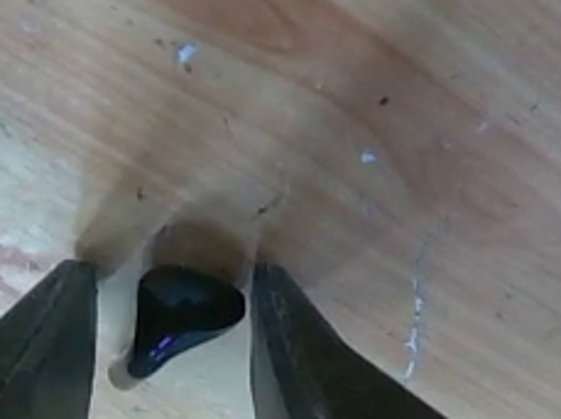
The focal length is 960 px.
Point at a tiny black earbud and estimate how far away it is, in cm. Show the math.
Location: (175, 314)
Edges: (150, 273), (193, 348)
Span in pixels = √((193 - 150)² + (348 - 273)²) = 86 px
Actual span ≈ 1.3 cm
Depth = focal length × actual span / span in pixels = 960 × 1.3 / 86 = 14.5 cm
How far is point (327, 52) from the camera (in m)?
0.12
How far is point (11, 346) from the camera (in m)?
0.11
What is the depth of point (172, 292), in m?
0.14
